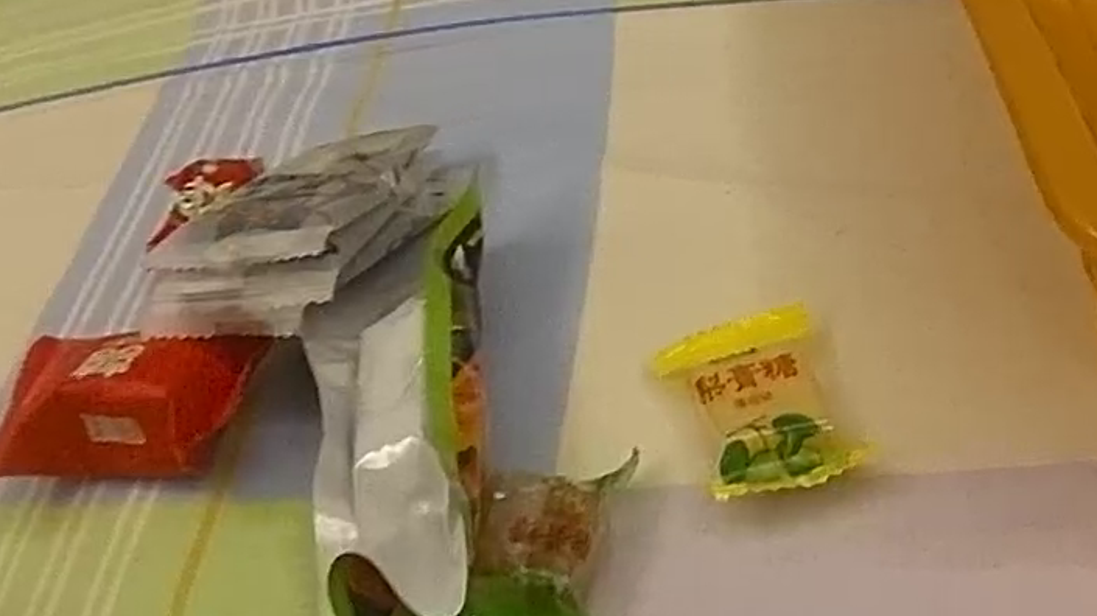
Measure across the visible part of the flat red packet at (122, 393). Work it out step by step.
True size ≈ 3.1 cm
Edges: (122, 335), (122, 481)
Size in pixels = 481 − 335 = 146 px
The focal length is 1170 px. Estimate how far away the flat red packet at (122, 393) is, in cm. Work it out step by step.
Distance = focal length × true size ÷ size in pixels = 1170 × 3.1 ÷ 146 = 24.8 cm
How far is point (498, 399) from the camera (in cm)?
24.1
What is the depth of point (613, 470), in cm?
21.3
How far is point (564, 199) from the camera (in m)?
0.276
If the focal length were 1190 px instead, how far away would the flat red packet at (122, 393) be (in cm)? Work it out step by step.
Distance = focal length × true size ÷ size in pixels = 1190 × 3.1 ÷ 146 = 25.3 cm
